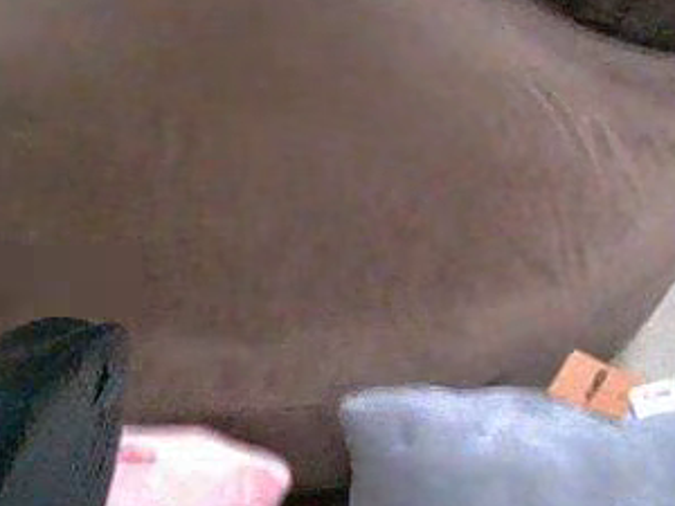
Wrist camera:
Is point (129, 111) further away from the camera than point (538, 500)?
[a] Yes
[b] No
[a] Yes
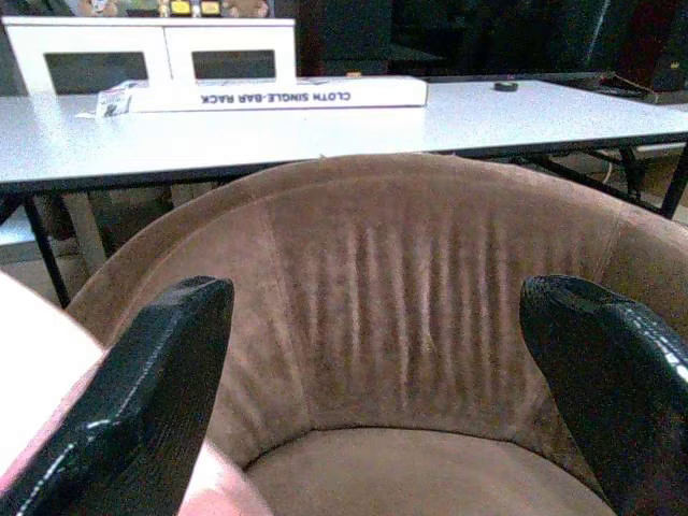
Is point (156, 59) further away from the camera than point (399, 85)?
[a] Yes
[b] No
[a] Yes
